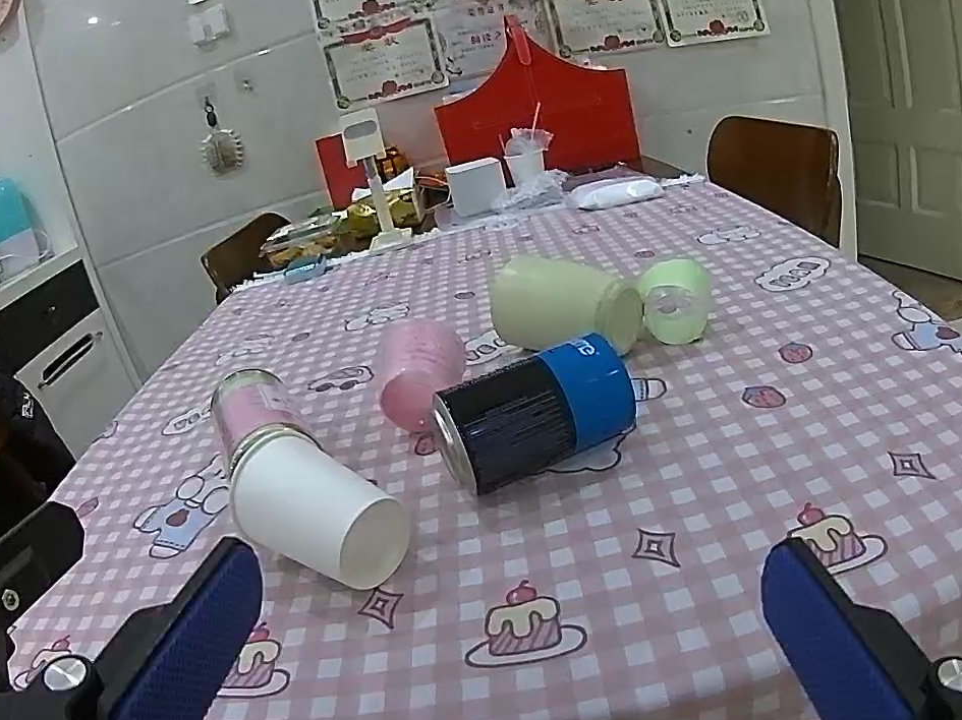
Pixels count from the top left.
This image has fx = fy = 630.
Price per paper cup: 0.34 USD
What's the distance between the black-and-blue can at <538, 411> and the item at <256, 408>?
Answer:
19.2 centimetres
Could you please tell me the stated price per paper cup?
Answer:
0.34 USD
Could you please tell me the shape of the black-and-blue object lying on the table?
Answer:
It is cylindrical.
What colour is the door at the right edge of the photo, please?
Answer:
The door is a greyish beige.
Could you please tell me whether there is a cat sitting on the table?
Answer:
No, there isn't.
width of the small green cup at <674, 299>?
Answer:
5.5 centimetres
